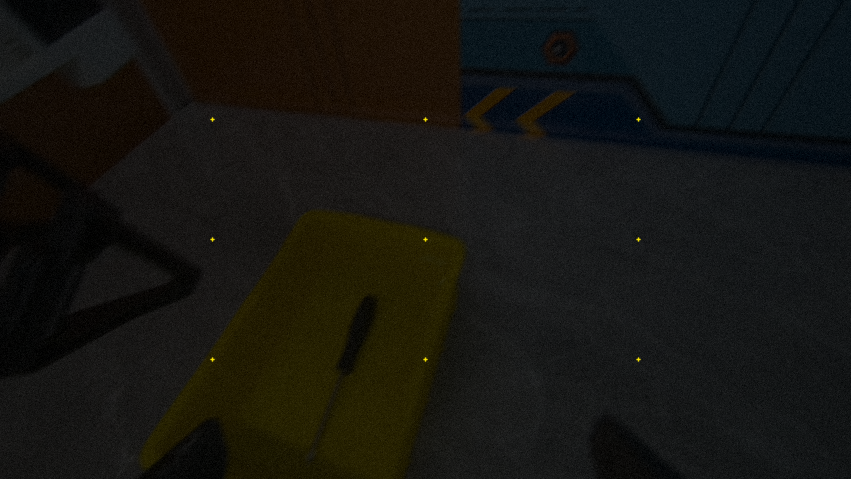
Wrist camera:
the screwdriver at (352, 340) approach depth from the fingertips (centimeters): 21.0
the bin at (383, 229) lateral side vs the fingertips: left
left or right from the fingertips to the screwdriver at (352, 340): left
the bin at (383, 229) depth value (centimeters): 36.8
